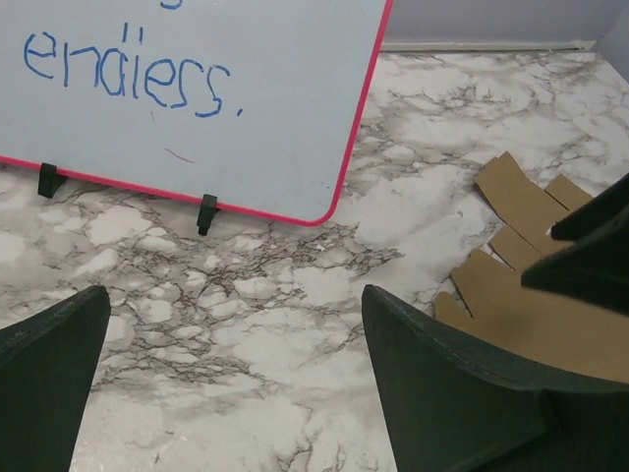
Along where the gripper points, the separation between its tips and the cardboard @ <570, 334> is 4.7 inches.
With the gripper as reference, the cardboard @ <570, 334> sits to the right.
